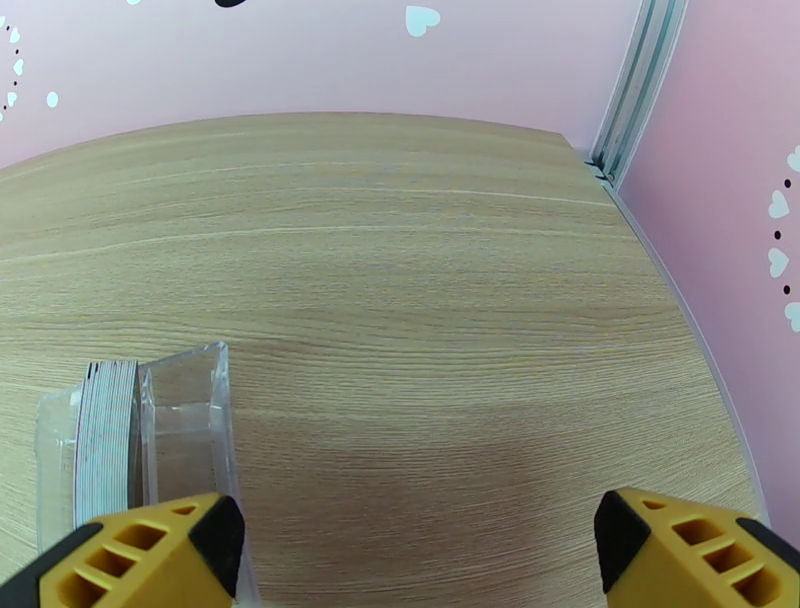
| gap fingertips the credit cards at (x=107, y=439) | 101 millimetres |
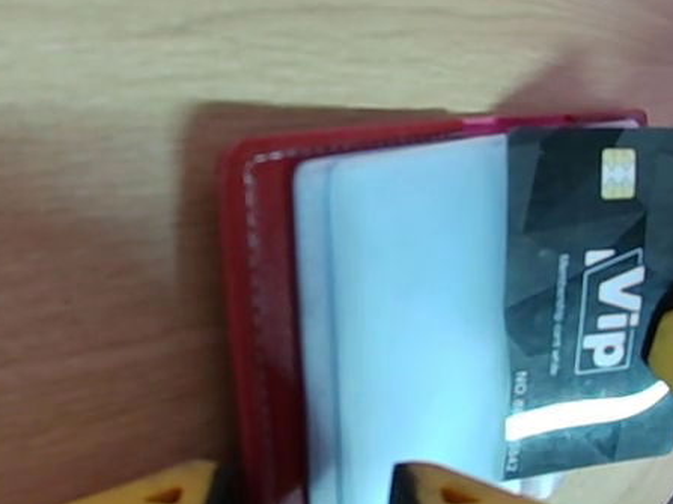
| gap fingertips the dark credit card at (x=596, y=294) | 78 millimetres |
